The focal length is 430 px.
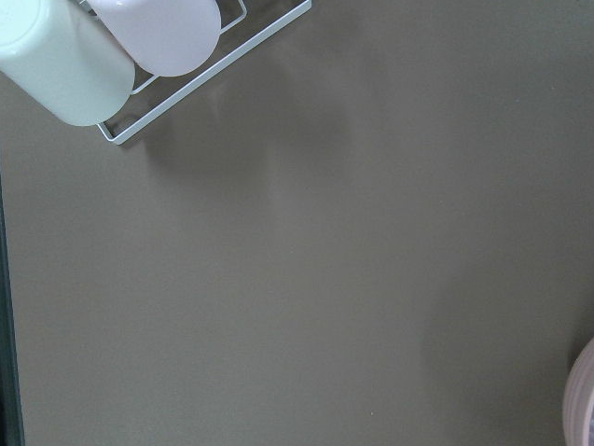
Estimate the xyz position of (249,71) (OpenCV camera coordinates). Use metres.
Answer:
(-0.044, -0.140, 0.403)

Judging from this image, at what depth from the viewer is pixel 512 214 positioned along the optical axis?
1.228ft

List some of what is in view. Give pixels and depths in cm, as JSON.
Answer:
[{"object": "cup rack", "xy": [212, 72], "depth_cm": 40.0}]

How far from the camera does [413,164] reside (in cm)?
38.4

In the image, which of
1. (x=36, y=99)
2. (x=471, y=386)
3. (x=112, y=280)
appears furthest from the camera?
(x=112, y=280)

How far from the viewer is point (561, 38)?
1.238ft

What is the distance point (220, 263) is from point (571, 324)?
12.10 inches

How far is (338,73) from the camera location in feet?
1.29

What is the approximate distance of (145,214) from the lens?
15.96 inches

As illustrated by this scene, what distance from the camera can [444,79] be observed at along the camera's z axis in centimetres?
38.5

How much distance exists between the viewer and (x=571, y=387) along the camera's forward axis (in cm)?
32.9

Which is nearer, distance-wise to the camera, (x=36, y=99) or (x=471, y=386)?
(x=36, y=99)

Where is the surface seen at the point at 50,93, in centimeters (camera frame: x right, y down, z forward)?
(-16.5, -8.7, 29.1)

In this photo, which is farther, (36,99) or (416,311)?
(416,311)

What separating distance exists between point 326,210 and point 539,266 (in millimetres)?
188

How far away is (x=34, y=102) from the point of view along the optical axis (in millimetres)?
421

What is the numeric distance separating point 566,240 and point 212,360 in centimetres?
32.7

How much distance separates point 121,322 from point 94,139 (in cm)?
17.5
